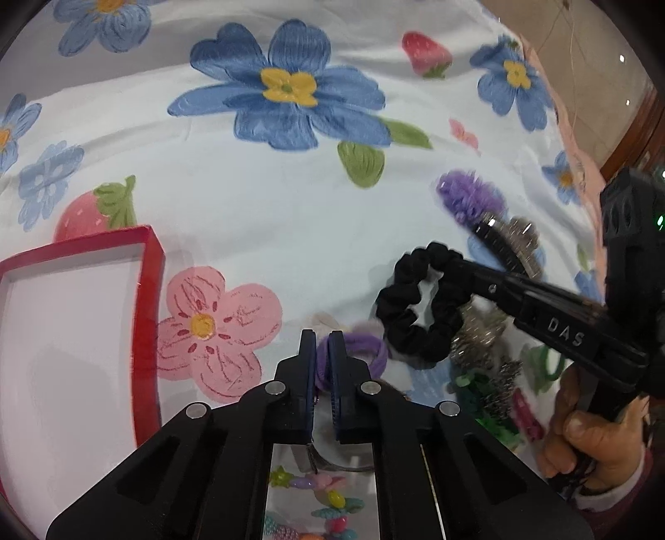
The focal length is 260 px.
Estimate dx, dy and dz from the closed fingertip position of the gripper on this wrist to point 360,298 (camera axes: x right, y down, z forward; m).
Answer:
(0.024, -0.020, 0.022)

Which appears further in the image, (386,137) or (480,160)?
(480,160)

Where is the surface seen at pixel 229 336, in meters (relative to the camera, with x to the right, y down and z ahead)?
(-0.048, 0.033, 0.126)

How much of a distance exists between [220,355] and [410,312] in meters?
0.109

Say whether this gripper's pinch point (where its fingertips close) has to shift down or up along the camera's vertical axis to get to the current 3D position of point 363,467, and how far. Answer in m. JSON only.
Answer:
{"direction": "down", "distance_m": 0.066}

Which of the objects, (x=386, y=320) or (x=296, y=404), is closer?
(x=296, y=404)

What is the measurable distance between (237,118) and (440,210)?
0.214 meters

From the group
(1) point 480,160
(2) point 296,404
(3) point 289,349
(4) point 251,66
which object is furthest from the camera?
(1) point 480,160

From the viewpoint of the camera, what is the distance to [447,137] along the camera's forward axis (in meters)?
0.315

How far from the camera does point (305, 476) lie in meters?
0.097

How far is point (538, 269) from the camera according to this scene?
18.0 centimetres

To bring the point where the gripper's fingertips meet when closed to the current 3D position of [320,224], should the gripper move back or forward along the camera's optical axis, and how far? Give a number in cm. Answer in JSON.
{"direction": "forward", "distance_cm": 4.1}

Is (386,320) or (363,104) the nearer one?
(386,320)

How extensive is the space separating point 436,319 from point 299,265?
0.092m

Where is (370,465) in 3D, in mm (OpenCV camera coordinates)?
(26, 100, 105)

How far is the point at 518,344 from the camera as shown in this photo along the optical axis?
6.42 inches

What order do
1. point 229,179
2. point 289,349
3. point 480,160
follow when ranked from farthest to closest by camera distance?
point 480,160
point 229,179
point 289,349

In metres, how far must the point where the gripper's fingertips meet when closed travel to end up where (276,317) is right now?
0.027

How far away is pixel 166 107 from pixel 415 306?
0.298m

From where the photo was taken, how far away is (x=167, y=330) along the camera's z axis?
0.392 feet

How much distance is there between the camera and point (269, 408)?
0.069m

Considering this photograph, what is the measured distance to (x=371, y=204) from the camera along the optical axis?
0.631 feet

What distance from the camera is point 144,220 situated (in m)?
0.140

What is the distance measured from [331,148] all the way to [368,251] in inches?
4.32

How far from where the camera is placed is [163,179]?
157mm

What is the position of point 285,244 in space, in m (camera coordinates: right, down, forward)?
(-0.022, -0.018, 0.158)

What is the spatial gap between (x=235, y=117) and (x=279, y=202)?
0.393 feet
